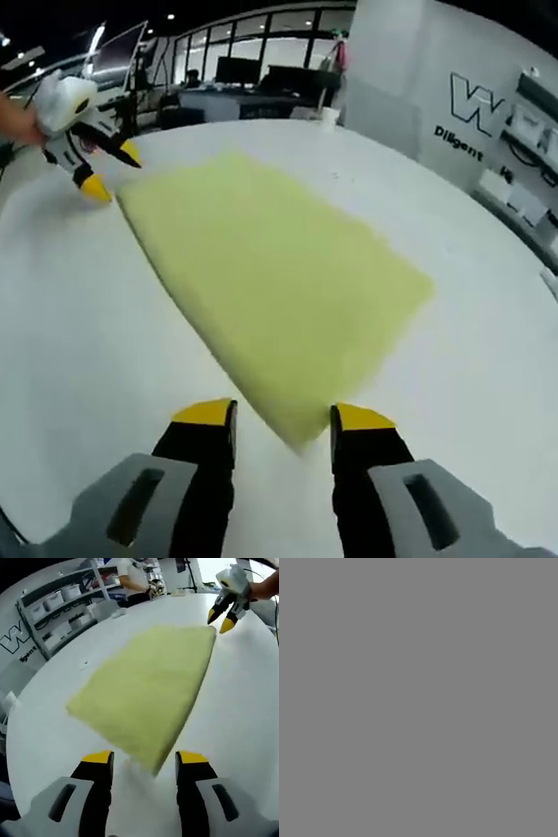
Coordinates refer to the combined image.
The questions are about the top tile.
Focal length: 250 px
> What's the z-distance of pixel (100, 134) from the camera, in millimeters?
220
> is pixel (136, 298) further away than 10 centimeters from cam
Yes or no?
Yes
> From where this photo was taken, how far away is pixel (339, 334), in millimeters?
174
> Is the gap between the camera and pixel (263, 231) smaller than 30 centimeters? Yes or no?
Yes
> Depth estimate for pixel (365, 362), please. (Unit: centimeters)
16.2
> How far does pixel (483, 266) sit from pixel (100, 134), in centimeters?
61.2
